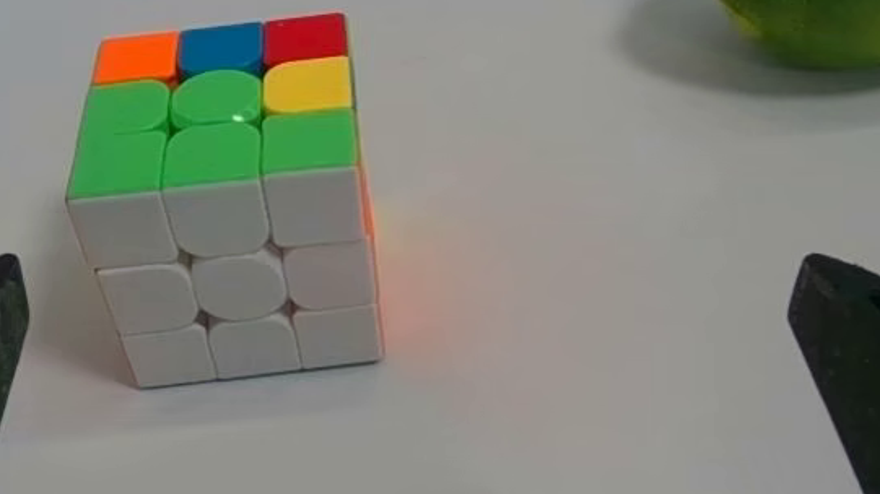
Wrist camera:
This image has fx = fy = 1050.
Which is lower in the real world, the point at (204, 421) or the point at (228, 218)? The point at (204, 421)
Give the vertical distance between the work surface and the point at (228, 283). About 3.0 cm
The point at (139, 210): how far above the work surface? About 5.2 cm
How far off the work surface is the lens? About 17.2 cm
